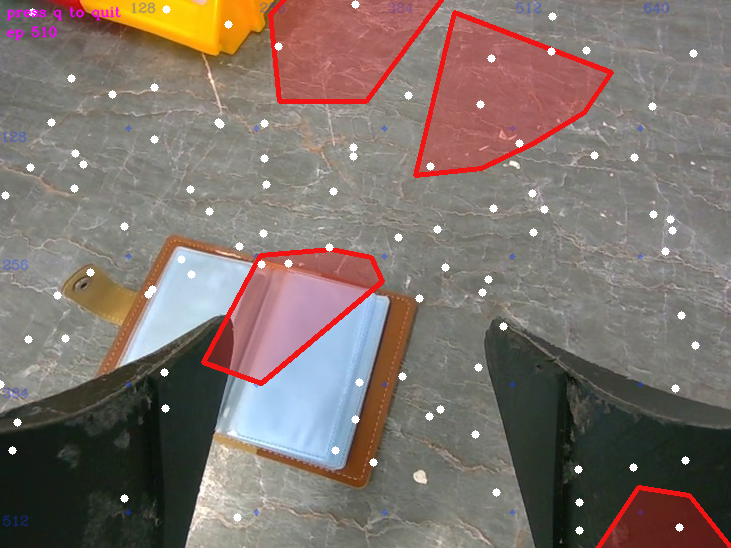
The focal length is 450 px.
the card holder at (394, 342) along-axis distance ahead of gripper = 4.6 centimeters
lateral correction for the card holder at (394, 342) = right 2.0 centimeters
